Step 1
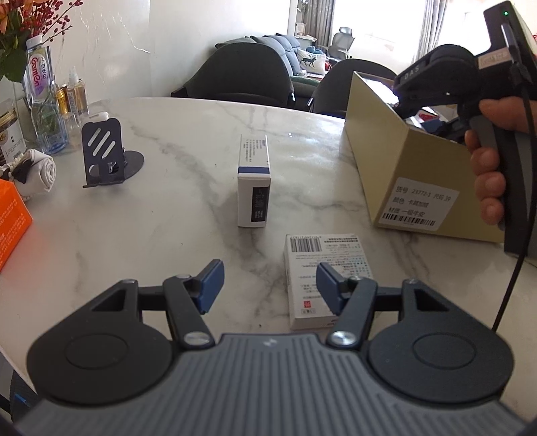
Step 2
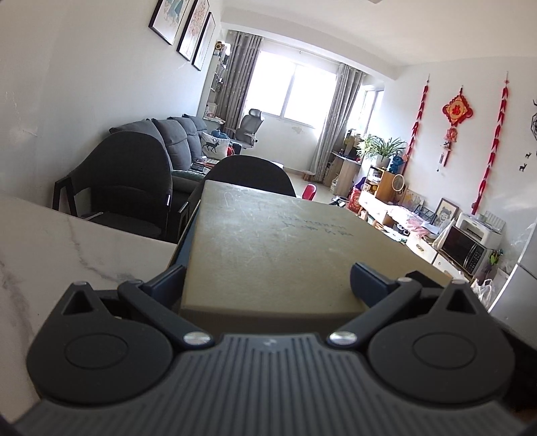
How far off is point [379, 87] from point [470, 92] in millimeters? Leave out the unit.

2168

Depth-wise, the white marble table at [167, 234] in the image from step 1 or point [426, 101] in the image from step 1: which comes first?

point [426, 101] in the image from step 1

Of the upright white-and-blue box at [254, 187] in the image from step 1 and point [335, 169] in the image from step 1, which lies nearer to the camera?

upright white-and-blue box at [254, 187] in the image from step 1

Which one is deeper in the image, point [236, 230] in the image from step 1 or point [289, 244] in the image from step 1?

point [236, 230] in the image from step 1

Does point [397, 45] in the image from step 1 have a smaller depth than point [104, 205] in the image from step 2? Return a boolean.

False

